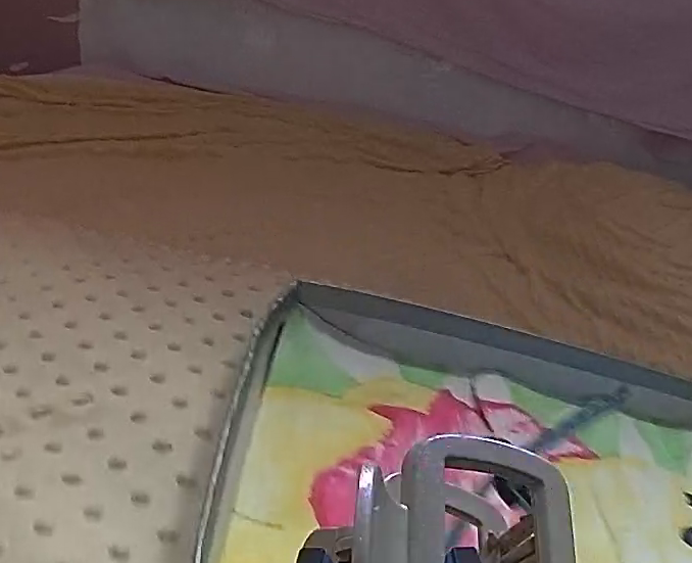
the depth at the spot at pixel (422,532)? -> Depth: 10.9 cm.
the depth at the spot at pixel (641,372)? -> Depth: 39.9 cm.
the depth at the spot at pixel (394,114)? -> Depth: 104.0 cm.
